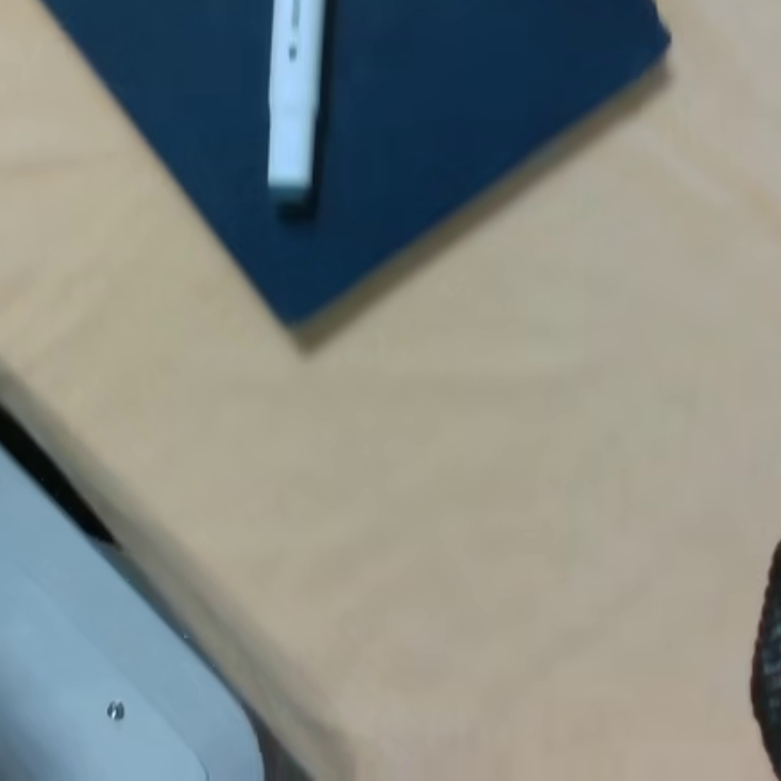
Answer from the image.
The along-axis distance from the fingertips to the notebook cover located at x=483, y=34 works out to 26.0 cm.
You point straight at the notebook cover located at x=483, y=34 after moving 5.7 cm to the right and 3.8 cm up.
